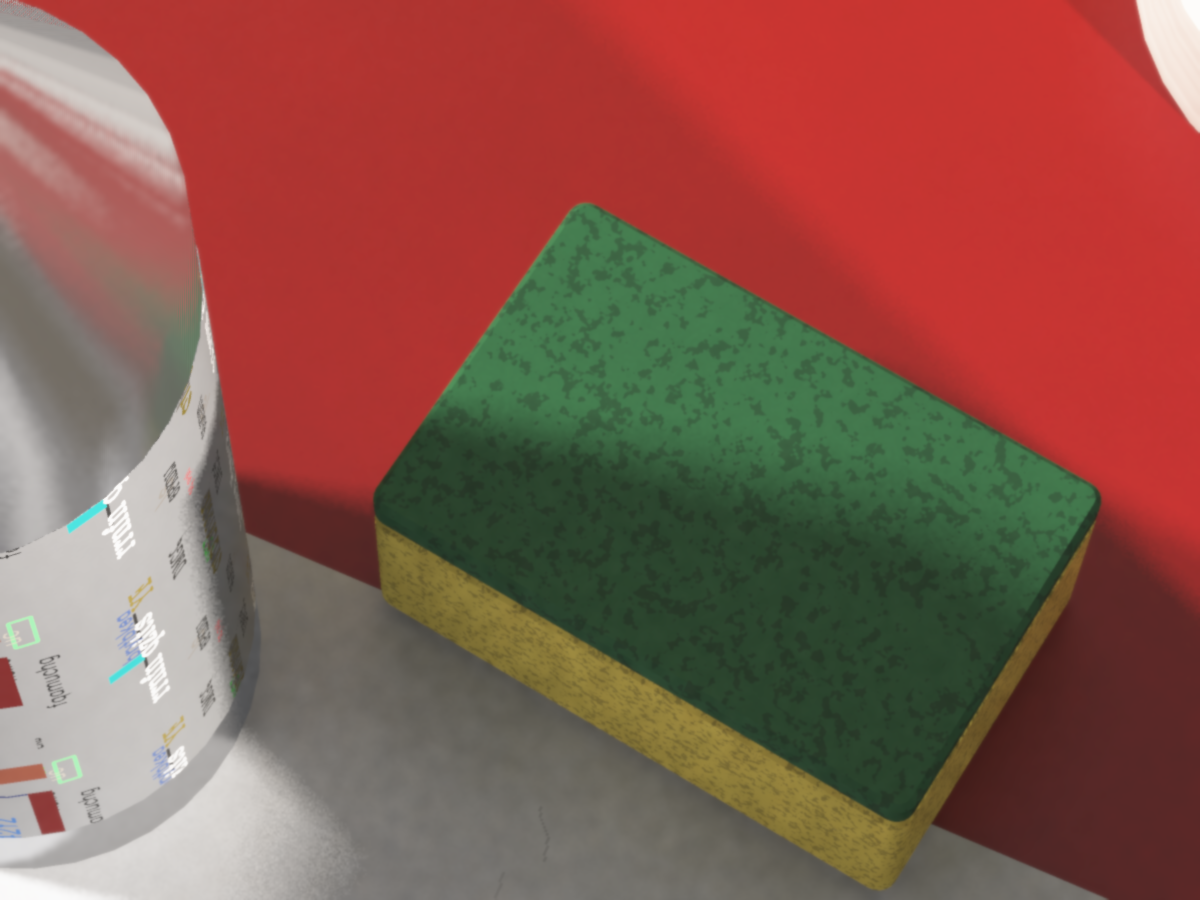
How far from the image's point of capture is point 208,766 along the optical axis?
0.61 meters

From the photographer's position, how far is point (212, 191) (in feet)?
2.15

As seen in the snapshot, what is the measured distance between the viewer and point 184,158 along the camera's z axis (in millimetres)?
656

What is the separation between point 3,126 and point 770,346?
0.17 m

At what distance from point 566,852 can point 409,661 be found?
0.126 ft

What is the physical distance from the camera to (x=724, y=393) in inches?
23.51

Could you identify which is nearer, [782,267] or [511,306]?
[511,306]

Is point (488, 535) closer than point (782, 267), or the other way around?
point (488, 535)

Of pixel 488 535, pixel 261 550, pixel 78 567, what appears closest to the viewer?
pixel 78 567

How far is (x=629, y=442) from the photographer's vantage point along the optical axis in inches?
23.38

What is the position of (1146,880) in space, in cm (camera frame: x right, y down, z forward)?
(8.1, 6.4, 61.1)

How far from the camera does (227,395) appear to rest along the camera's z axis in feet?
2.10

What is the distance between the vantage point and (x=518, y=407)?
0.60 metres

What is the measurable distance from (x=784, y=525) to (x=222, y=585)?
82 millimetres

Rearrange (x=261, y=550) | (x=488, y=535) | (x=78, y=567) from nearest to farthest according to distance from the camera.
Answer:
(x=78, y=567) < (x=488, y=535) < (x=261, y=550)

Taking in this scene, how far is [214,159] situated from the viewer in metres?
0.66

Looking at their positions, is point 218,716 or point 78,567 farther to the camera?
point 218,716

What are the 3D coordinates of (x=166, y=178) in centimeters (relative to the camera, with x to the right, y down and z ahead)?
(-5.2, -3.3, 49.2)

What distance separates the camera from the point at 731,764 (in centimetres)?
59.5

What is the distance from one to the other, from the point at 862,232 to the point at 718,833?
0.339 ft

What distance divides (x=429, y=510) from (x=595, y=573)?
0.03 m

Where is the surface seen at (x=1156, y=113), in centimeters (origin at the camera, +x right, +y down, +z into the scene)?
(9.0, -5.4, 66.2)

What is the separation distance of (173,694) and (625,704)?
2.71 inches
